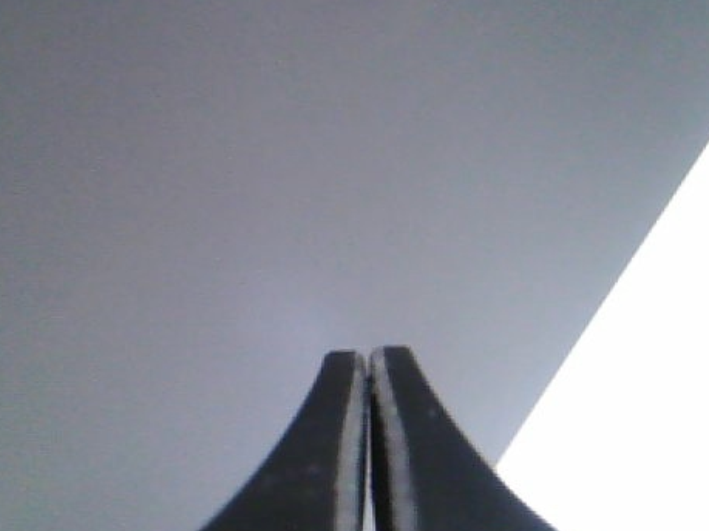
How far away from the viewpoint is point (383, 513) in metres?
0.088

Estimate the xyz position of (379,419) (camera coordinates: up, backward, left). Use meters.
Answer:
(-0.019, -0.095, -0.003)

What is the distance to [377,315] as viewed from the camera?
17.19 inches

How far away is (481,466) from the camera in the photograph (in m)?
0.082

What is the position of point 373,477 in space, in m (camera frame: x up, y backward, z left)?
(-0.026, -0.096, -0.002)

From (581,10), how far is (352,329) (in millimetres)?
198

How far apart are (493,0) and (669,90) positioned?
179 mm

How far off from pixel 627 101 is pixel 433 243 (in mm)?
147

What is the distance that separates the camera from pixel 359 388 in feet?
0.336

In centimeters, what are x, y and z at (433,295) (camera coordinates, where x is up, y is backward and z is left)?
(-1.8, -45.4, -4.7)

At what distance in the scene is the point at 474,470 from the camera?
0.271ft

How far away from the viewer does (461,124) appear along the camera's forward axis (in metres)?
0.375

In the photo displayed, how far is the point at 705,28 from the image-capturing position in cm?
43.6

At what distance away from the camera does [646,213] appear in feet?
1.847

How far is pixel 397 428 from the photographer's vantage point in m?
0.091

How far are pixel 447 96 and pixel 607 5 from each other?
0.338 ft
